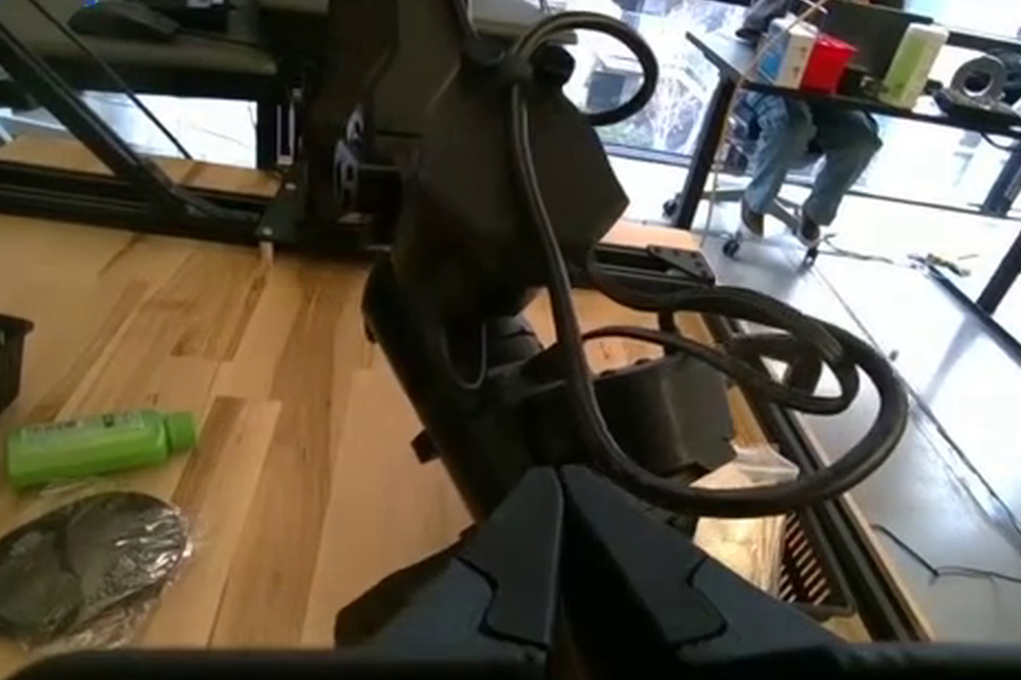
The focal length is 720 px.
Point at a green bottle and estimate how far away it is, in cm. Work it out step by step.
Position in the image: (109, 444)
Edges: (96, 417), (106, 473)
Size in pixels = sqrt((106 - 96)^2 + (473 - 417)^2) = 57 px
Physical size ≈ 3.3 cm
Distance from the camera = focal length * physical size / size in pixels = 720 * 3.3 / 57 = 41.7 cm
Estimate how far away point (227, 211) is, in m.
0.670
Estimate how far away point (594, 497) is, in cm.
9.2
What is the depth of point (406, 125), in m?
0.297
